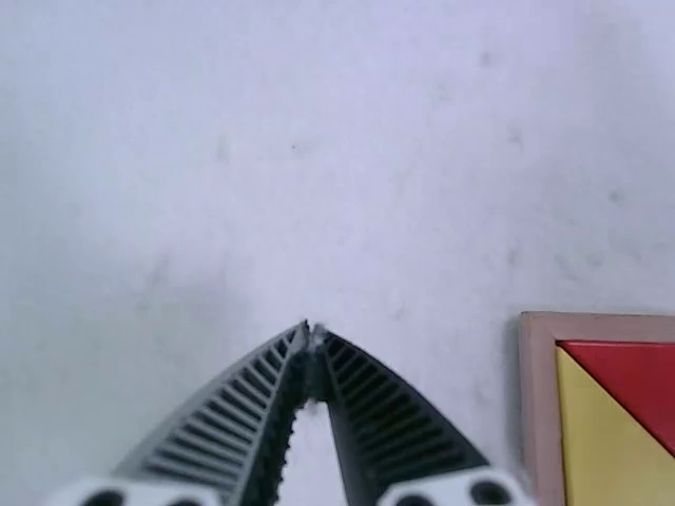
What's the as-the-crow-flies distance from the surface at [558, 212] to the surface at [377, 449] (inches)? Round it.
5 inches

What's the depth to the surface at [655, 42] (inches)? Round it.
7 inches

distance from the surface at [331, 218] to the surface at [650, 152] (inches)? Round it.
5 inches

Figure out whether the surface at [583, 466] or the surface at [650, 152] is nearer the camera.
The surface at [583, 466]

